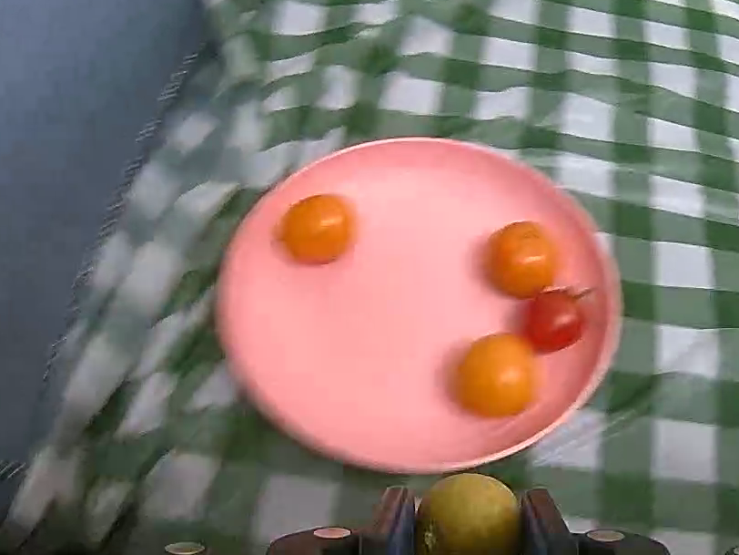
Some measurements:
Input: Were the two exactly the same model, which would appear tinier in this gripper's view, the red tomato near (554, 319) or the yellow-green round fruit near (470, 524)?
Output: the red tomato
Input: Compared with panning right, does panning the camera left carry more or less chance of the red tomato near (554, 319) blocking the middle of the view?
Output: less
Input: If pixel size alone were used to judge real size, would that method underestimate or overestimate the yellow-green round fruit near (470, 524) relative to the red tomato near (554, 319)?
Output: overestimate
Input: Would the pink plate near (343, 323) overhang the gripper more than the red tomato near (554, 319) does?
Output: yes
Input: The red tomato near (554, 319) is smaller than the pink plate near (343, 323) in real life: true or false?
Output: true
